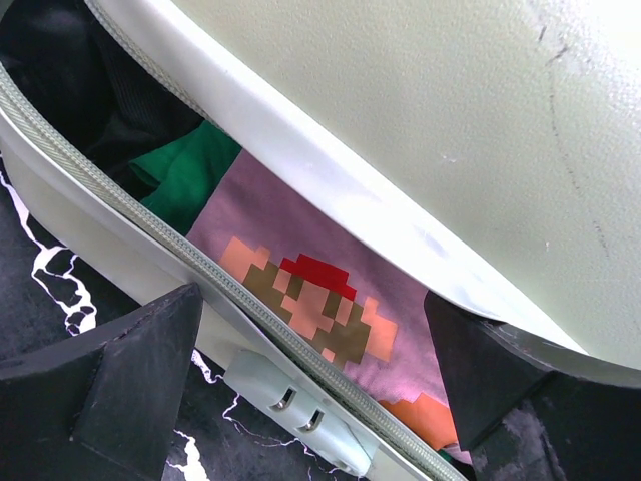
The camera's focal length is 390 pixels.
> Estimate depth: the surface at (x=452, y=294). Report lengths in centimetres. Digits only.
10.3
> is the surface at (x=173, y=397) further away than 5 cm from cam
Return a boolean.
True
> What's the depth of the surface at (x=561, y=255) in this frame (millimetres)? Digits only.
108
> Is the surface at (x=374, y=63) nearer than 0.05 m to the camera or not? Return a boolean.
False
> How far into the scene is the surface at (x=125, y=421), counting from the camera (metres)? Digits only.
0.089
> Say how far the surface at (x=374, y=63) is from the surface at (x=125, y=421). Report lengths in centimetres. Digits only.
10.1
